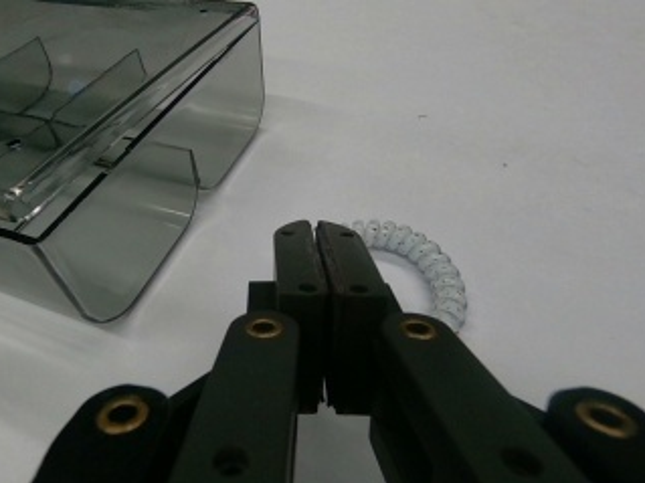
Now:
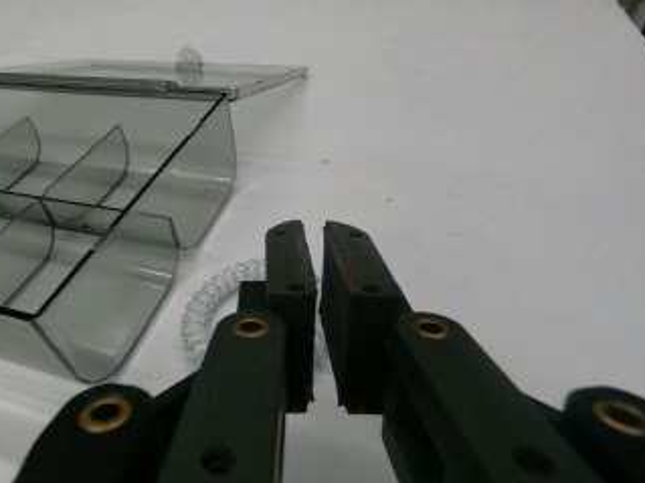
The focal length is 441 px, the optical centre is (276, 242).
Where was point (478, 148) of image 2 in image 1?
[603, 112]
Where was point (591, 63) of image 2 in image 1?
out of view
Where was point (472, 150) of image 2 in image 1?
[596, 114]
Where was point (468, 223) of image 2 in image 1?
[603, 197]
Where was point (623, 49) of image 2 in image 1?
out of view
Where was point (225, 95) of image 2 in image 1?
moved
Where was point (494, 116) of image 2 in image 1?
[617, 76]
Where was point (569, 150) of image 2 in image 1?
out of view
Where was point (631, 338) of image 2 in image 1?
out of view
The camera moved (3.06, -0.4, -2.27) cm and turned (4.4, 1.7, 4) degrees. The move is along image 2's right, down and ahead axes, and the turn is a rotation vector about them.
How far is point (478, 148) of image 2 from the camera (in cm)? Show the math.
Same point in image 1: (603, 112)
Lens distortion: small
With the camera's turn undone = (603, 112) rotated by (-4.4, -1.7, -4) degrees = (568, 129)
Shift in x = 568 - 478 = 90 px
Pixels from centre = 568 - 276 = 292 px
Depth = (focal length · move right - pixels from centre · move ahead) / shift = (441 · 3.06 - 292 · (-2.27)) / 90 = (1349.46 - (-662.84)) / 90 = 2012.3 / 90 = 22.4 cm
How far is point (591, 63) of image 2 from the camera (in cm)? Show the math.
Same point in image 1: out of view, so can't triangulate
Depth ≈ 27.4 cm
